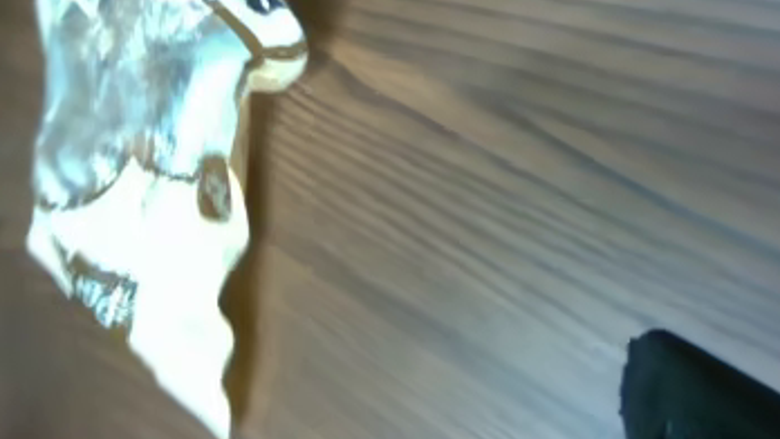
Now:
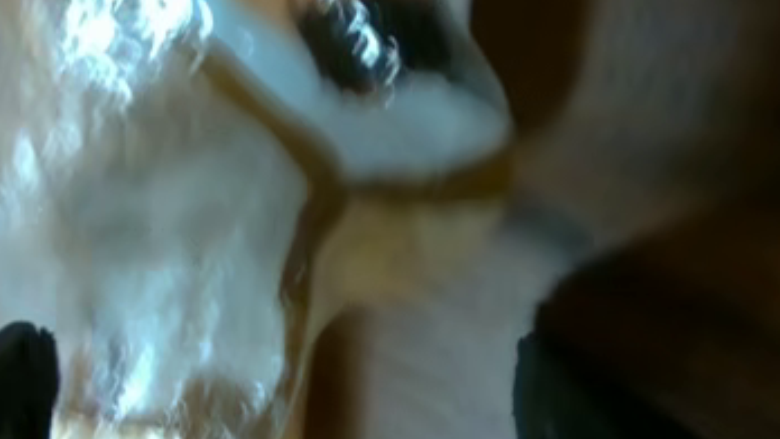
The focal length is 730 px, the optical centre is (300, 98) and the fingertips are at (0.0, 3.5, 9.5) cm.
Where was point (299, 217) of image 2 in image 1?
[243, 65]
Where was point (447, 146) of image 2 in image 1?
[293, 35]
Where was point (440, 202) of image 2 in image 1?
[291, 58]
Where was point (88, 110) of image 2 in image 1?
[163, 14]
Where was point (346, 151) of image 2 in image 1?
[259, 37]
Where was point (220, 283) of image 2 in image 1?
[215, 93]
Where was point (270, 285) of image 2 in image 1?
[233, 95]
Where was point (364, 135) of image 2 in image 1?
[265, 30]
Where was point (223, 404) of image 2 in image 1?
[215, 166]
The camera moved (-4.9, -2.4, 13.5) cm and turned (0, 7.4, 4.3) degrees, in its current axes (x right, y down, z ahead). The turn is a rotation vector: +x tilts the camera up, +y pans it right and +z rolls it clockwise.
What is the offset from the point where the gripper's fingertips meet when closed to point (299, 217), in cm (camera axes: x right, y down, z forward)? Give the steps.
Match in image 1: (243, 65)
Lens distortion: small
Corrected for the turn = (243, 65) rotated by (0, -7.4, -4.3) degrees = (144, 72)
Parallax in x = 144 − 299 = -155 px
Pixels from centre = 144 − 300 = -156 px
Depth = (focal length × move right − pixels from centre × move ahead) / parallax = (730 × (-4.9) − (-156) × 13.5) / (-155) = (-3577 − (-2106)) / (-155) = -1471 / (-155) = 9.5 cm
Right of the camera = (x − centre x) × depth / focal length = (299 − 300) × 9.5 / 730 = 0.0 cm
Down from the camera = (y − centre y) × depth / focal length = (217 − 98) × 9.5 / 730 = 1.5 cm
From the fingertips = (right, down, depth) − fingertips = (0.0, 1.5, 9.5) − (0.0, 3.5, 9.5) = (0.0, -2.0, 0.0) cm
Between the fingers? maybe
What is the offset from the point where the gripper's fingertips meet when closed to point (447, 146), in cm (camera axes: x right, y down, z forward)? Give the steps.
Match in image 1: (293, 35)
Lens distortion: small
Corrected for the turn = (293, 35) rotated by (0, -7.4, -4.3) degrees = (193, 39)
Parallax in x = 193 − 447 = -254 px
Pixels from centre = 193 − 300 = -107 px
Depth = (focal length × move right − pixels from centre × move ahead) / parallax = (730 × (-4.9) − (-107) × 13.5) / (-254) = (-3577 − (-1444.5)) / (-254) = -2132.5 / (-254) = 8.4 cm
Right of the camera = (x − centre x) × depth / focal length = (447 − 300) × 8.4 / 730 = 1.7 cm
Down from the camera = (y − centre y) × depth / focal length = (146 − 98) × 8.4 / 730 = 0.6 cm
From the fingertips = (right, down, depth) − fingertips = (1.7, 0.6, 8.4) − (0.0, 3.5, 9.5) = (1.7, -2.9, -1.1) cm
Between the fingers? no
